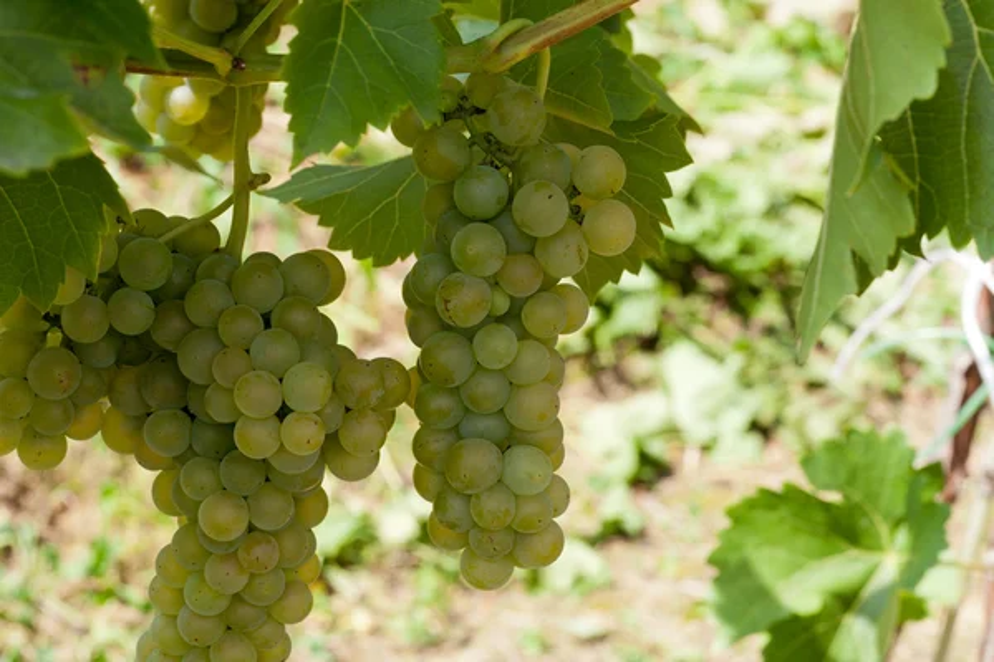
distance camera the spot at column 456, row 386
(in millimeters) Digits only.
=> 494
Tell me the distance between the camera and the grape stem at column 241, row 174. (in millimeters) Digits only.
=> 544
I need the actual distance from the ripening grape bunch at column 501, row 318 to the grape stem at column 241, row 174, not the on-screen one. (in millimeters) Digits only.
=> 100
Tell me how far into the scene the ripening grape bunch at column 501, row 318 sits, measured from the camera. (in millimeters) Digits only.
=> 498
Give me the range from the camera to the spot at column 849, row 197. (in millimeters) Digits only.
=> 469
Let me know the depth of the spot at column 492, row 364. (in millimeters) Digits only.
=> 487
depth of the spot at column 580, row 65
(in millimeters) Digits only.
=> 526
